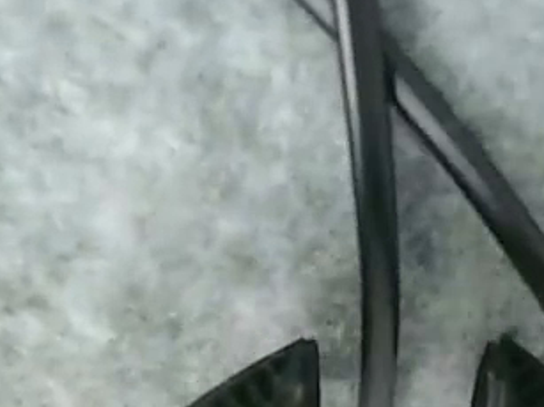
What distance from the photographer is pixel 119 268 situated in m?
0.126

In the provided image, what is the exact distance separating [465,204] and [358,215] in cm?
1.5

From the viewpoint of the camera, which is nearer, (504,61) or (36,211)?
(504,61)

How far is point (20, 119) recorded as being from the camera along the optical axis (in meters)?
0.117

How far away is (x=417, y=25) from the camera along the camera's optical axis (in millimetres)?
100

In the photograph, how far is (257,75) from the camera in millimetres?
109

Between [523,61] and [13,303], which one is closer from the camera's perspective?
[523,61]

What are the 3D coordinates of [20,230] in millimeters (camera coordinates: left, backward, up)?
(37, -126, -4)

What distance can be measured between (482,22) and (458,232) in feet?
0.099

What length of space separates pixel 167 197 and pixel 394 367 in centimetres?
4.3

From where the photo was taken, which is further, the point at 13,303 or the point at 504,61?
the point at 13,303

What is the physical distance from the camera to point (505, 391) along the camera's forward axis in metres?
0.112

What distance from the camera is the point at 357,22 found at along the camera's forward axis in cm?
9.7

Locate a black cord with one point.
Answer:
(369,259)

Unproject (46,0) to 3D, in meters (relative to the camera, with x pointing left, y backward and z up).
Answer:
(0.029, -0.109, 0.026)

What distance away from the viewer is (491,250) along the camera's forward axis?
0.114 metres

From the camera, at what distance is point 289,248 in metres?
0.119

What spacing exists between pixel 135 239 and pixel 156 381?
1.03 inches
